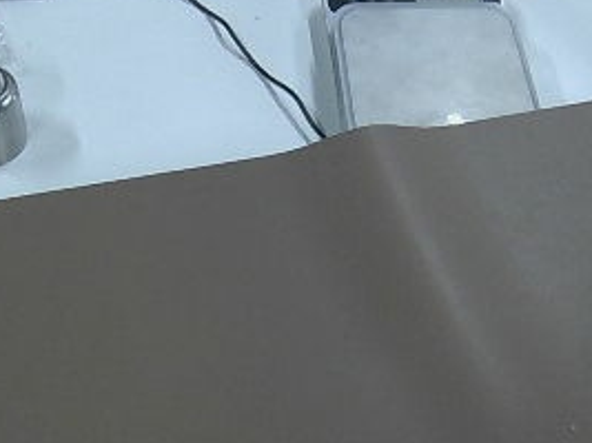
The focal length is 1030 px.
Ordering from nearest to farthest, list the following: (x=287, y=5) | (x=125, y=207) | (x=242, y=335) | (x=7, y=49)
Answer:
(x=242, y=335)
(x=125, y=207)
(x=7, y=49)
(x=287, y=5)

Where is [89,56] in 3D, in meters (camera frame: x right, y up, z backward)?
(-0.163, 0.129, -0.824)

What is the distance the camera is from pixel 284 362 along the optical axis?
540mm

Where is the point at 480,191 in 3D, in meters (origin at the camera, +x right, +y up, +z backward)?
(0.109, 0.017, -0.622)

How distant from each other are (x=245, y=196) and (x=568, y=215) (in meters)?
0.190

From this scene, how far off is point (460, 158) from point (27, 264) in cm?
26.5

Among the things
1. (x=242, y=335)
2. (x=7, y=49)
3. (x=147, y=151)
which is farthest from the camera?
(x=7, y=49)

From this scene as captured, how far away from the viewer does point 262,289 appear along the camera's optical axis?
0.568 metres

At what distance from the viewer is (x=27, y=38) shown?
832 millimetres

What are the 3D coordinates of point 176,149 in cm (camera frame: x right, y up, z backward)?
(-8.9, 5.3, -76.8)

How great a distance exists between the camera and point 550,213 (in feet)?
2.017

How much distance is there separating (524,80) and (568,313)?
0.865 feet

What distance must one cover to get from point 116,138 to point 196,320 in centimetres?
26.0

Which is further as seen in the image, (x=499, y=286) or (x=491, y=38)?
(x=491, y=38)

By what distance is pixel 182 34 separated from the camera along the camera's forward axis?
2.781 feet

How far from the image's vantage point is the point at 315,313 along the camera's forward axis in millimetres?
560

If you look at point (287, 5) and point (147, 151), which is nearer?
point (147, 151)

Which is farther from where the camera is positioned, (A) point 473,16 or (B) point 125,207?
(A) point 473,16

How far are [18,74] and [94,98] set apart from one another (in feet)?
0.213

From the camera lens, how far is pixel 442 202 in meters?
0.614

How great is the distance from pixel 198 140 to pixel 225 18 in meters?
0.137

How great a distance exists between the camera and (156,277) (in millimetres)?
567

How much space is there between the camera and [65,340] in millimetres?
538
